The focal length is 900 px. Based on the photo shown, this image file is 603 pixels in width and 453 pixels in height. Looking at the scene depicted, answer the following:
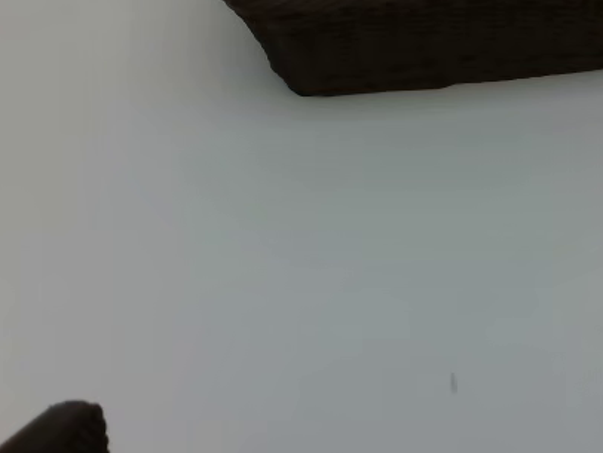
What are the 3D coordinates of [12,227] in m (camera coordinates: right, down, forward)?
(-0.151, 0.001, 0.489)

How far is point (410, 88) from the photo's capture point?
0.530 m

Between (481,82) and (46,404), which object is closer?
(46,404)

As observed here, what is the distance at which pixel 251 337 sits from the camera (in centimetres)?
43.3

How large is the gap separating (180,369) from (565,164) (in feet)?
0.759

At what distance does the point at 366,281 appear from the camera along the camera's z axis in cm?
44.8

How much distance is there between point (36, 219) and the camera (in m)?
0.492

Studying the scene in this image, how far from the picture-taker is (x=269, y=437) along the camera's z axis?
1.308 feet

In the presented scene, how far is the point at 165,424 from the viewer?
16.05 inches

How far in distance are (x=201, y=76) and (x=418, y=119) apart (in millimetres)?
138

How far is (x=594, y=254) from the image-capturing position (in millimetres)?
446

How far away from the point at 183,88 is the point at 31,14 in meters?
0.132

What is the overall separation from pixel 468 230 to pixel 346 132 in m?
0.098

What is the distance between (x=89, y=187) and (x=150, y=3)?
0.164 metres

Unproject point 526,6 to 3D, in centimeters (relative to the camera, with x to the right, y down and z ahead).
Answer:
(11.9, -11.6, 47.0)

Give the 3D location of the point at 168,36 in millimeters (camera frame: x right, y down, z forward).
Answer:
(-85, -122, 583)

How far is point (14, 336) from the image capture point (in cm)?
44.5

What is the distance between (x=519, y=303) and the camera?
43.1 cm

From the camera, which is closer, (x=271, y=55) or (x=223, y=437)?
(x=223, y=437)

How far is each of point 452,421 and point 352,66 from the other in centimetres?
21.2
